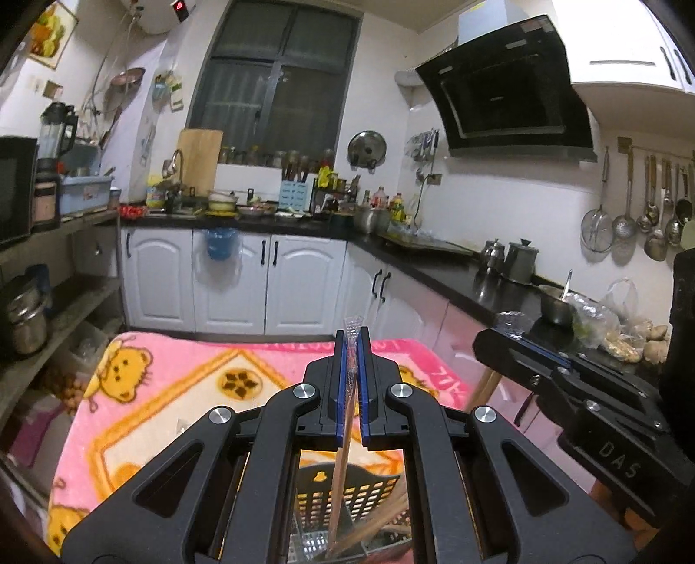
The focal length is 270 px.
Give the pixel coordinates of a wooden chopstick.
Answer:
(343, 469)

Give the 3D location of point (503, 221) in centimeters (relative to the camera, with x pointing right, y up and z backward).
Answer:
(75.9, 26.6, -112.2)

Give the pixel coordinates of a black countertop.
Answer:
[435,269]

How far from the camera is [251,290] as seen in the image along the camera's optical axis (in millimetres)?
1363

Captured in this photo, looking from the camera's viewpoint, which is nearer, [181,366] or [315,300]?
[181,366]

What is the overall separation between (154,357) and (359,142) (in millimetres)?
1840

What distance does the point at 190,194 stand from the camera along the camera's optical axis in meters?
1.495

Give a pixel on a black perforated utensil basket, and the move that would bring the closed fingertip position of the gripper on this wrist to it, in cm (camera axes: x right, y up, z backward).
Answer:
(376, 493), offset (3.0, -18.5, -7.4)

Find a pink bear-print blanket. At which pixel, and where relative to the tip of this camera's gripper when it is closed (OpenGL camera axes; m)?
[174, 391], offset (-0.312, -0.173, -0.247)

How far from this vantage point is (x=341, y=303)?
1505mm

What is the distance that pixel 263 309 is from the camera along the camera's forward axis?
56.18 inches

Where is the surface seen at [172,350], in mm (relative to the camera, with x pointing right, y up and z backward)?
(-381, -162, -478)

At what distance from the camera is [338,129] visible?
69.66 inches

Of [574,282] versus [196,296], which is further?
[196,296]

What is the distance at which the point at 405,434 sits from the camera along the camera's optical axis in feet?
0.212

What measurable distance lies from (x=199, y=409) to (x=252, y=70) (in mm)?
2220

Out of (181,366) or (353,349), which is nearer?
(353,349)

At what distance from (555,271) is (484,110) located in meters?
0.812

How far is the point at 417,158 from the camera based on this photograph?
5.761ft

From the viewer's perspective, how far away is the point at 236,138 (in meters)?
1.653

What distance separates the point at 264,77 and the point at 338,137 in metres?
0.794
